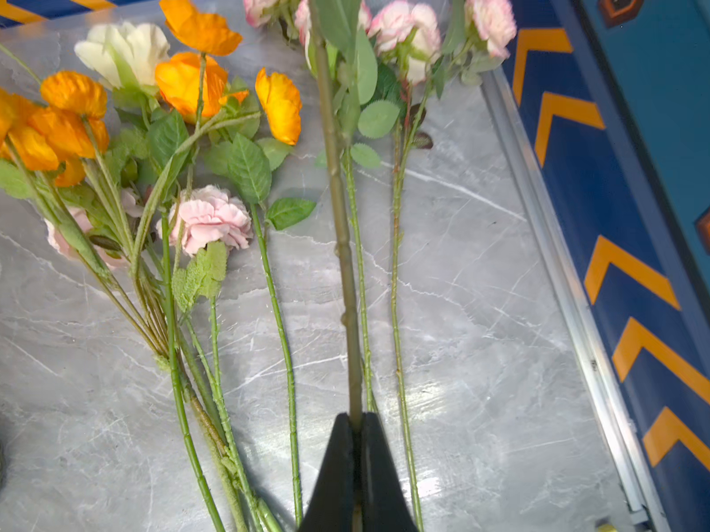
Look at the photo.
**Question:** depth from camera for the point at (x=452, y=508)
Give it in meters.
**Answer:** 0.274 m or so.

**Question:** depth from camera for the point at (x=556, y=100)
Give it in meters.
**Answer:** 0.325 m or so.

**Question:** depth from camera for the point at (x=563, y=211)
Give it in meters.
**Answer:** 0.354 m or so.

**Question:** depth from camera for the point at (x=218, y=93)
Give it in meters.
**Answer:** 0.286 m or so.

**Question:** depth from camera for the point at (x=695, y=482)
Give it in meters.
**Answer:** 0.282 m or so.

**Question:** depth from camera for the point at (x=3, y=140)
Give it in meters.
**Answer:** 0.200 m or so.

